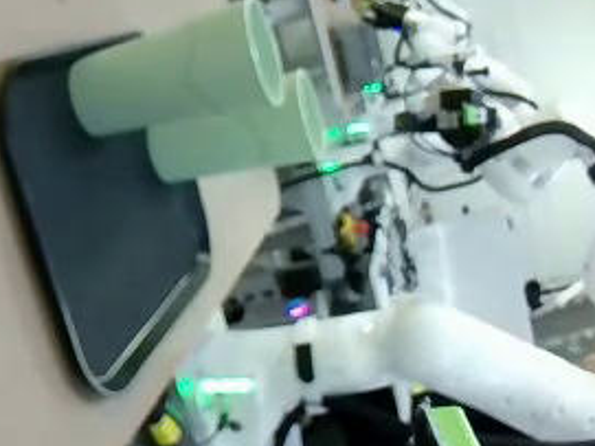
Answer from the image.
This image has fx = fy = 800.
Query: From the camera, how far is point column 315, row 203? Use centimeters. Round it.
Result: It's about 244cm away.
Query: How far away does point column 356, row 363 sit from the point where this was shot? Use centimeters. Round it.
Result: About 110cm.
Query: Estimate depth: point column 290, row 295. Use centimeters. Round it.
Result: Close to 267cm.
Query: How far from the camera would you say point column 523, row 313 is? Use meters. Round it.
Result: 2.47m.
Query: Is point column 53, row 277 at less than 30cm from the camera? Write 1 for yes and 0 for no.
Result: 0
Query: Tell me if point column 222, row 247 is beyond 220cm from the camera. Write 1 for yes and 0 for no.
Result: 0
